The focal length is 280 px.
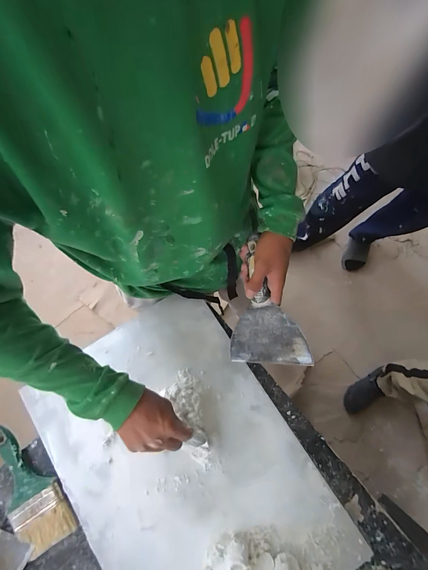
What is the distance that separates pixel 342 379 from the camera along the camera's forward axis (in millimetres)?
1239

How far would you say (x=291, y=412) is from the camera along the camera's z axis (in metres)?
0.516

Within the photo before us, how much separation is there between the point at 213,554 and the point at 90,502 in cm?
23.9

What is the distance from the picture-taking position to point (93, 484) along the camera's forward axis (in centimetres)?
48.6

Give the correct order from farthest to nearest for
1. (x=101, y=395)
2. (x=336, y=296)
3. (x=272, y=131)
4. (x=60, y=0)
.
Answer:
(x=336, y=296) > (x=272, y=131) > (x=101, y=395) > (x=60, y=0)

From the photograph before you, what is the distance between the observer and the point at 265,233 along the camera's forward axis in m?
0.413

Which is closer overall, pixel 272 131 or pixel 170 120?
pixel 170 120

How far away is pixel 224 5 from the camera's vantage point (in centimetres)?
22.1

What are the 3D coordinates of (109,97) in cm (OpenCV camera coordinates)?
(-7.5, -13.4, 22.0)

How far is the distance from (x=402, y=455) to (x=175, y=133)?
146.6 cm

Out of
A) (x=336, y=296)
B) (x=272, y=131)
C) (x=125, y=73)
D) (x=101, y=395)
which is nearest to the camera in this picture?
(x=125, y=73)

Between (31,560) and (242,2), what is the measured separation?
799mm

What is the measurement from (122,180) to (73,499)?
562mm

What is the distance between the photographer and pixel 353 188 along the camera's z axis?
943 millimetres

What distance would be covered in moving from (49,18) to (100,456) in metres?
0.587

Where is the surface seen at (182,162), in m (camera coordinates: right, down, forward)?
(-0.030, -0.118, 0.288)

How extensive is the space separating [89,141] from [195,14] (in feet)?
0.373

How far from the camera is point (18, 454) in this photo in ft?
1.675

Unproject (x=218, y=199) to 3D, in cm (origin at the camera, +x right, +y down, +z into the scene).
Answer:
(0.7, -10.3, 35.8)

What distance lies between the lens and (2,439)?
522 millimetres

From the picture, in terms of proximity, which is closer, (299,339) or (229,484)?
(299,339)

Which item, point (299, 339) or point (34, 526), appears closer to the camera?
point (299, 339)

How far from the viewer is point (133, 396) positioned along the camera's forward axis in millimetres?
384
